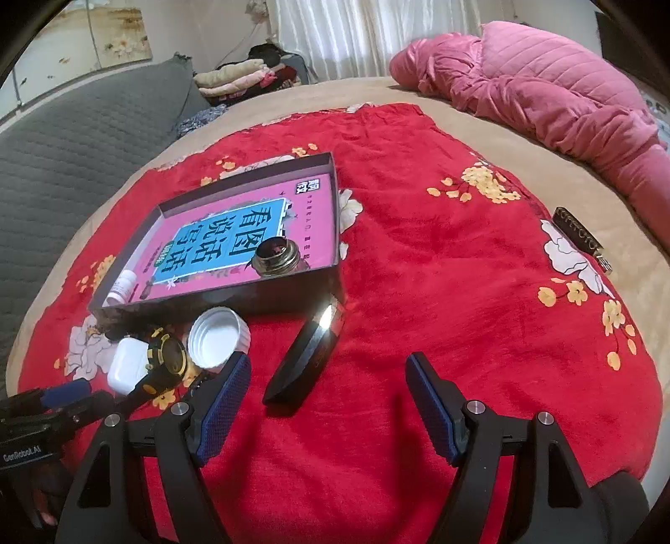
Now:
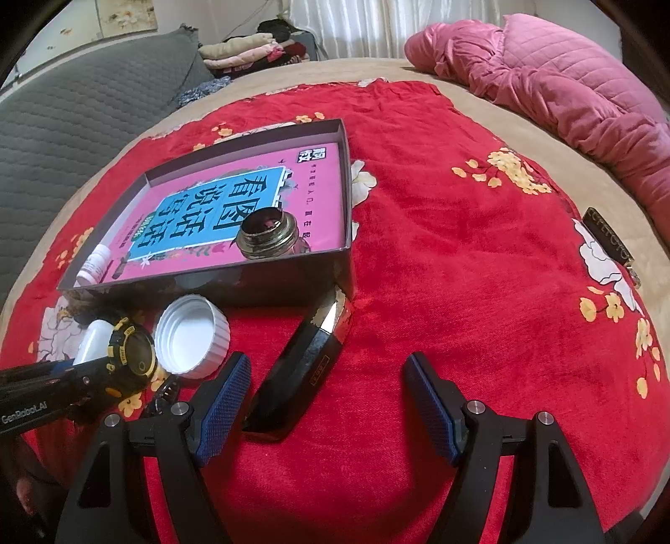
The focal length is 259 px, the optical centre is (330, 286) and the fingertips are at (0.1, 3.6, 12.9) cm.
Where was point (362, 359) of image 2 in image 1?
[352, 346]
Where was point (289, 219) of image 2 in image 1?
[292, 245]
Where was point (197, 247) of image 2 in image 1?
[217, 270]
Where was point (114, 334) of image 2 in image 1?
[152, 340]
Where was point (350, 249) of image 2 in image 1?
[339, 265]
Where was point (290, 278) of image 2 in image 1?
[294, 289]
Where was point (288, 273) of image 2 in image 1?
[292, 285]
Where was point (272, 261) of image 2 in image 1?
[280, 277]
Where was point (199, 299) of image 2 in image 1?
[225, 310]
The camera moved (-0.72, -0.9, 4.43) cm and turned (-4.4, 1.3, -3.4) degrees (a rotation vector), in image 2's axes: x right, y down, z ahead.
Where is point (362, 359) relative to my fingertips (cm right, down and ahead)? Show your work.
Same point in image 1: (352, 346)
Lens distortion: small
Corrected for the turn = (352, 346) rotated by (4.4, -1.3, 3.4) degrees = (343, 326)
Shift in y = 326 - 359 = -33 px
Pixels from centre = 326 - 286 = 40 px
Depth = (focal length * move down - pixels from centre * move ahead) / shift = (259 * (-0.9) - 40 * 4.43) / (-33) = (-233.1 - 177.2) / (-33) = -410.3 / (-33) = 12.4 cm
Right of the camera = (x - centre x) * depth / focal length = (362 - 330) * 12.4 / 259 = 1.5 cm
Down from the camera = (y - centre y) * depth / focal length = (359 - 286) * 12.4 / 259 = 3.5 cm
Offset = (right, down, depth) - fingertips = (1.5, 3.5, 12.4) - (0.1, 3.6, 12.9) = (1.4, -0.1, -0.5) cm
Would the fingertips close on that exact spot? yes
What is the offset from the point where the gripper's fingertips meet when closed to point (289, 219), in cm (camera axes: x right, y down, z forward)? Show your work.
Same point in image 1: (292, 245)
Lens distortion: small
Corrected for the turn = (292, 245) rotated by (4.4, -1.3, 3.4) degrees = (288, 222)
Shift in y = 222 - 219 = 3 px, too small to triangulate
Estimated depth ~ 13.9 cm
Right of the camera = (x - centre x) * depth / focal length = (289 - 330) * 13.9 / 259 = -2.2 cm
Down from the camera = (y - centre y) * depth / focal length = (219 - 286) * 13.9 / 259 = -3.6 cm
Offset = (right, down, depth) - fingertips = (-2.2, -3.6, 13.9) - (0.1, 3.6, 12.9) = (-2.3, -7.2, 1.0) cm
Would the fingertips close on that exact spot? no
